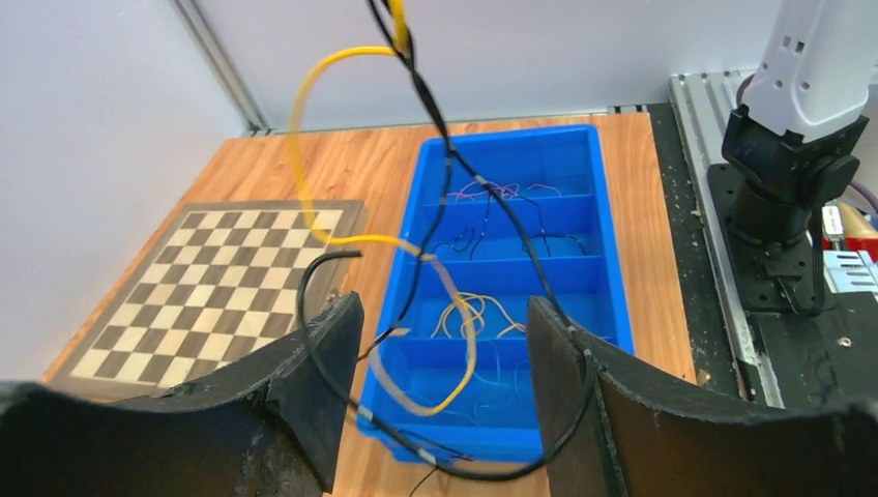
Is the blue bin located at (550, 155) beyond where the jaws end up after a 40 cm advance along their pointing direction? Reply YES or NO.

NO

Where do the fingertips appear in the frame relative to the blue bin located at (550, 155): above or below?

below

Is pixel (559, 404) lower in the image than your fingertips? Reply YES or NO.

YES

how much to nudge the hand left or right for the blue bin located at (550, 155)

12.1 cm right

